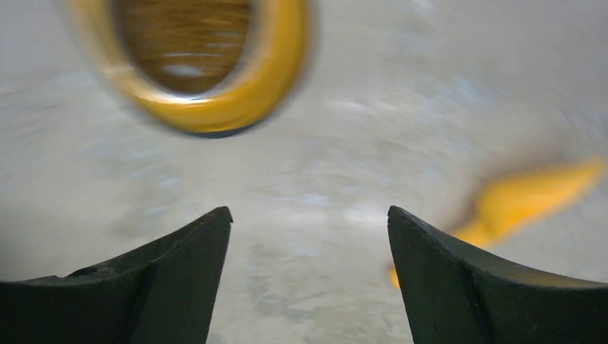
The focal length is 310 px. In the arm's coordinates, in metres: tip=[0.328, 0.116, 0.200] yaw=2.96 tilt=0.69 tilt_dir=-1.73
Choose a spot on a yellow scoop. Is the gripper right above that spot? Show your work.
Yellow scoop: pixel (520, 198)
Where the gripper would land: (310, 178)
Gap right in the image ≈ 0.203 m
Gap up in the image ≈ -0.016 m
Image right, in the arm's axes = (cos(yaw), sin(yaw)) = (cos(2.96), sin(2.96)) = (-0.984, 0.181)
Image up, in the arm's axes = (-sin(yaw), cos(yaw)) = (-0.181, -0.984)
Move = gap right × image right + gap up × image up = 0.203 × (-0.984, 0.181) + (-0.016) × (-0.181, -0.984) = (-0.197, 0.052) m
Target = tip + move = (0.328, 0.116) + (-0.197, 0.052) = (0.131, 0.168) m
Distance to move = √((-0.197)² + 0.052²) = 0.204 m
Lined up (within 0.02 m)? 0.204 ≥ 0.02, so no
